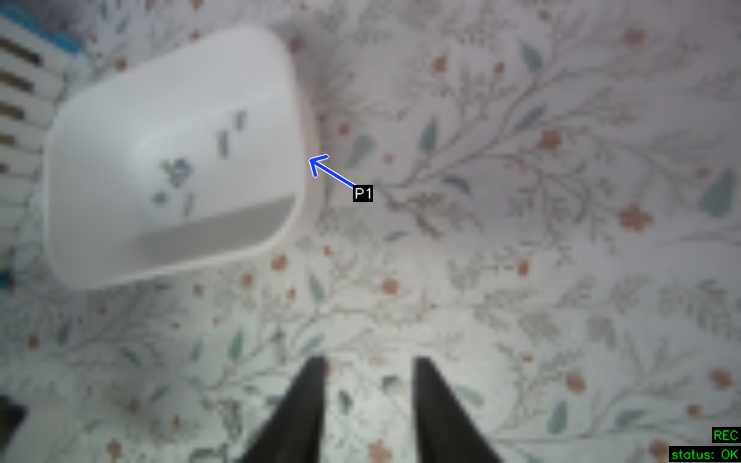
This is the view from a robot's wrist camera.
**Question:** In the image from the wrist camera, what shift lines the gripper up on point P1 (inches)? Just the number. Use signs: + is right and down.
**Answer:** -1.7, -1.7

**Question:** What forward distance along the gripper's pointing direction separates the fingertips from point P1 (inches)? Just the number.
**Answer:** 5.0

